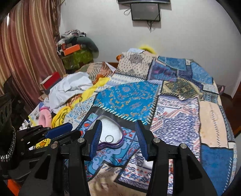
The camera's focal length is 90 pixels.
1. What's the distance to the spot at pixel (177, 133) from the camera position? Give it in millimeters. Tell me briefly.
About 179 millimeters.
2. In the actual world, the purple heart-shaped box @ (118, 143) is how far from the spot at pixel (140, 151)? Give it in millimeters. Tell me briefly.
Approximately 55 millimeters.
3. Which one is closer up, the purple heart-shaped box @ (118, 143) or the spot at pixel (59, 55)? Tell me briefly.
The purple heart-shaped box @ (118, 143) is closer to the camera.
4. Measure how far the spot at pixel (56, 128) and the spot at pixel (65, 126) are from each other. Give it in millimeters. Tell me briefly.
They're about 18 millimeters apart.
